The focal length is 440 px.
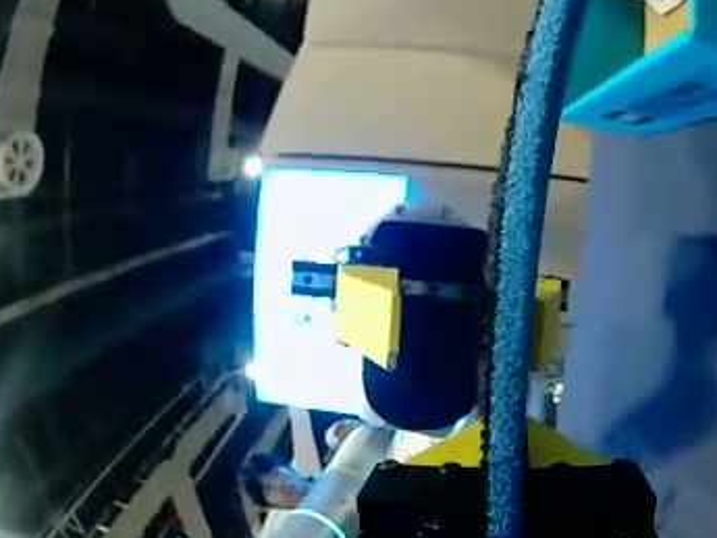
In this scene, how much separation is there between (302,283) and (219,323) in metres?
5.46

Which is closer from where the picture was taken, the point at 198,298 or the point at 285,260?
the point at 285,260

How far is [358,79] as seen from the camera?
2.00 meters

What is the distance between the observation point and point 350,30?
6.814ft

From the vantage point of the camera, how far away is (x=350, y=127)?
190.8 cm

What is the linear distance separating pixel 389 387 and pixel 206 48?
5.13m

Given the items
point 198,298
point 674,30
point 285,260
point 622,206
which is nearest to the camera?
point 674,30

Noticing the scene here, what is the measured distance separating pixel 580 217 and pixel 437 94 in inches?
34.72

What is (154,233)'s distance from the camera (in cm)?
438.8

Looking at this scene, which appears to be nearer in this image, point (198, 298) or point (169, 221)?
point (169, 221)

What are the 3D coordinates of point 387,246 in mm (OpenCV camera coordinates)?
(14, -11, 217)

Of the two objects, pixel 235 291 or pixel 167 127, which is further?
pixel 235 291

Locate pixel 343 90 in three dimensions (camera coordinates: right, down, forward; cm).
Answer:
(-11.1, -84.2, 199.3)

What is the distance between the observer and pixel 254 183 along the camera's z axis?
18.133 ft

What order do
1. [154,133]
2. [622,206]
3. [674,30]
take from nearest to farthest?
[674,30]
[622,206]
[154,133]

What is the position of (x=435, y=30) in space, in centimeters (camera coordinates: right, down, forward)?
(31.4, -121.3, 197.7)

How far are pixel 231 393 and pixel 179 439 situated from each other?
3.425 feet

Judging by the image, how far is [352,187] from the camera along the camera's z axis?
5.961ft

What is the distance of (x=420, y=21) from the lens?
1.98 meters

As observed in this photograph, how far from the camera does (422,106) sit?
1898 mm

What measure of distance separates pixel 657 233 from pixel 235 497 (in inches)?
244.31

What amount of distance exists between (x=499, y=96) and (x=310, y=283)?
1967 mm

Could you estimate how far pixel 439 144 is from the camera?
1824mm
